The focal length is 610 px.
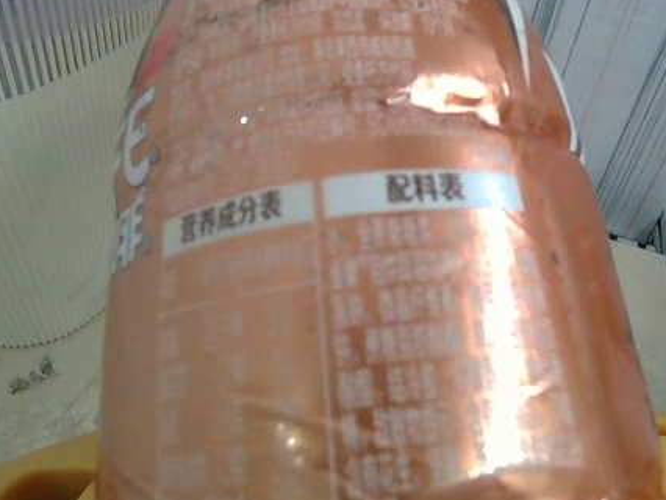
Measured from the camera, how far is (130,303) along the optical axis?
0.06m

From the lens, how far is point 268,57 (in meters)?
0.06

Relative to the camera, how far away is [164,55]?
0.07 meters

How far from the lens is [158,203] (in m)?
0.06

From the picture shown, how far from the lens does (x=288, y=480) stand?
4.9cm

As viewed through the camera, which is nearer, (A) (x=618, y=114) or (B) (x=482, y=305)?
(B) (x=482, y=305)

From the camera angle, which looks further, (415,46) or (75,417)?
(75,417)

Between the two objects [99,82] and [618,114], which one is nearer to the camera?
[99,82]

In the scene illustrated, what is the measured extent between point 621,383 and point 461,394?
0.061ft

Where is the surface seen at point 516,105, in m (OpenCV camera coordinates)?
(0.019, -0.015, 0.061)

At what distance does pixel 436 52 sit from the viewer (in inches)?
2.39

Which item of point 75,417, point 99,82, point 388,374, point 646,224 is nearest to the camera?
point 388,374

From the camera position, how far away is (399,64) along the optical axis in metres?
0.06

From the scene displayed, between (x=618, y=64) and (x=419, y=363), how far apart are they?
569mm

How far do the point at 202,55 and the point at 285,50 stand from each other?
0.01 m

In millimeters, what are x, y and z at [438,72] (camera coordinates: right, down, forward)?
(11, -18, 60)

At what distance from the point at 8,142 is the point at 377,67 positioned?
0.988 feet

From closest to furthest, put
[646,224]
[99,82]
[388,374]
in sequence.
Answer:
[388,374] < [99,82] < [646,224]

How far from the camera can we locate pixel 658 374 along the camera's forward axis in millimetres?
459

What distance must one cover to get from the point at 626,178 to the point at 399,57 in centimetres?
61.5

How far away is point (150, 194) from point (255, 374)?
0.95 inches

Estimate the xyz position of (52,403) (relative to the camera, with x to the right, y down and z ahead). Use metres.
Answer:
(-0.179, 0.098, 0.415)

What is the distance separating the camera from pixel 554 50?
540 millimetres
